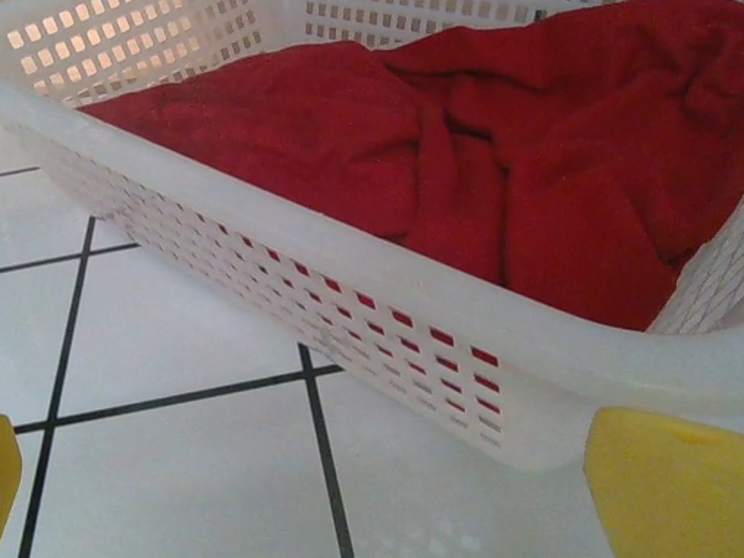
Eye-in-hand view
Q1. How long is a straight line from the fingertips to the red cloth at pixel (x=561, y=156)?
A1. I'd put it at 17.6 cm.

